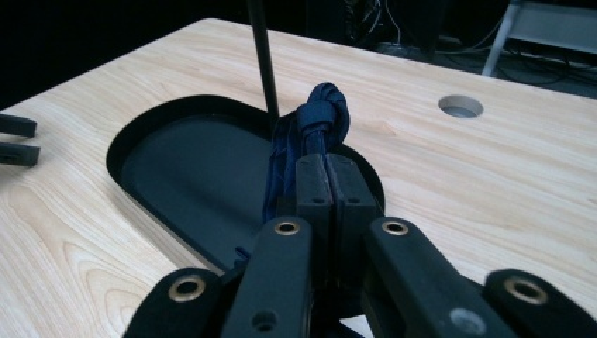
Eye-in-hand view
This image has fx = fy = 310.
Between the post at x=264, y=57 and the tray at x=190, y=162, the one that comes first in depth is the post.
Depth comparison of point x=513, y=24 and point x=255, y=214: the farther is point x=513, y=24.
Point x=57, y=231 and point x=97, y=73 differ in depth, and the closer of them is point x=57, y=231.
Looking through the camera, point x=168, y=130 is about 37.3 centimeters away.
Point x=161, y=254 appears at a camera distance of 25.4 centimeters.
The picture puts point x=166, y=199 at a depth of 29.4 centimeters.
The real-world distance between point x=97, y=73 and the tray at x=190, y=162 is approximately 32.3 centimeters.
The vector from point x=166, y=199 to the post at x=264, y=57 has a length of 16.2 centimeters.
